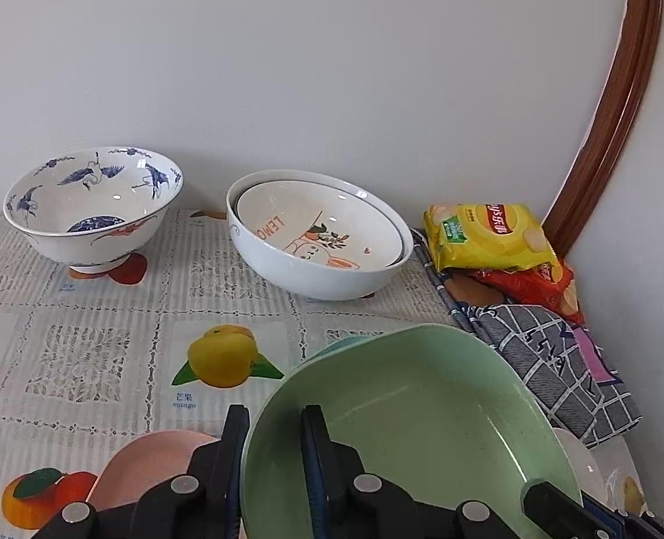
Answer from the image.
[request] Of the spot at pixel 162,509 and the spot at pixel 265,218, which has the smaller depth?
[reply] The spot at pixel 162,509.
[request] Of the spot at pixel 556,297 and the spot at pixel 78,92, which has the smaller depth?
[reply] The spot at pixel 78,92.
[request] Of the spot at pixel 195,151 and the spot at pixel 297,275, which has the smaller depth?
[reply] The spot at pixel 297,275.
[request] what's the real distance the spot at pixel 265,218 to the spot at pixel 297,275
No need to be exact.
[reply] Approximately 0.13 meters.
